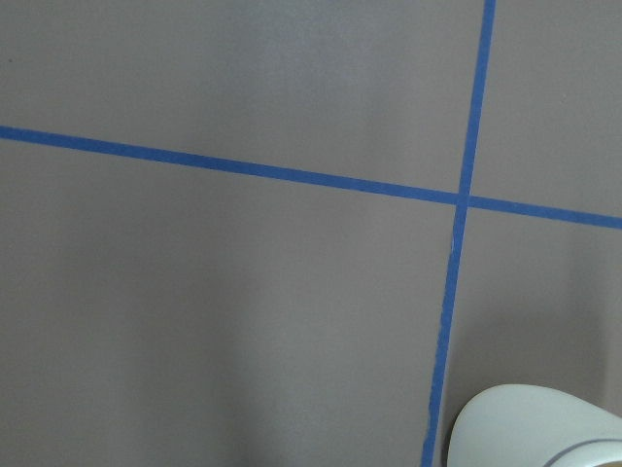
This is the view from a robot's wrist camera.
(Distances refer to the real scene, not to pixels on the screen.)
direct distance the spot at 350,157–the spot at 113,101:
197 mm.
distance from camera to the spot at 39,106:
357 mm.
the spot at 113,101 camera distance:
361 mm.
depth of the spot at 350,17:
377 mm.
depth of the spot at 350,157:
377 mm.
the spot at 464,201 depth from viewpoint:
385 mm.
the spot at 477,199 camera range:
386 mm.
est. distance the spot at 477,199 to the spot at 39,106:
368 mm.
